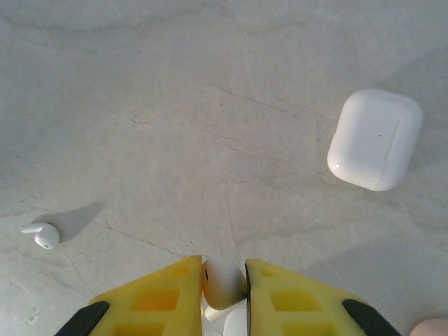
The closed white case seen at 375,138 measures 4.4 cm across.
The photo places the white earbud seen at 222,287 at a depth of 8.0 cm.
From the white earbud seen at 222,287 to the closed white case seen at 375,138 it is 13.0 cm.
